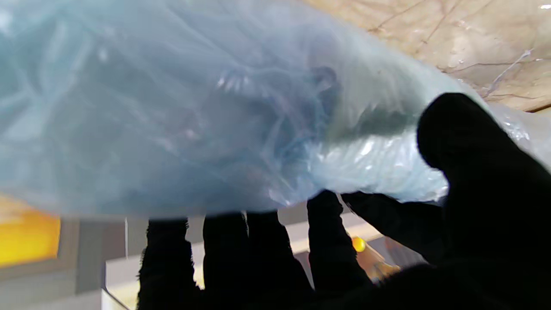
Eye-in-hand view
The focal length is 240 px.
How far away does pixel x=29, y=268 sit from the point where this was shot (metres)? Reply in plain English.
Roughly 0.275 meters from the viewpoint.
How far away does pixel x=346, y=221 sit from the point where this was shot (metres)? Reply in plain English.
Roughly 0.545 meters from the viewpoint.
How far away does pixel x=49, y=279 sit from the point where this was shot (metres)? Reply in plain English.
Roughly 0.279 meters from the viewpoint.
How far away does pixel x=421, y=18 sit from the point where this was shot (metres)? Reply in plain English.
Roughly 0.129 meters from the viewpoint.
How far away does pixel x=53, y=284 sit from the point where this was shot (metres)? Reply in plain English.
Roughly 0.278 meters from the viewpoint.
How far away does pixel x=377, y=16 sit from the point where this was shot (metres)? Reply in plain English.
Roughly 0.121 meters from the viewpoint.
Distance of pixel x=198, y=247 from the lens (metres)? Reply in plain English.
Approximately 0.374 meters.
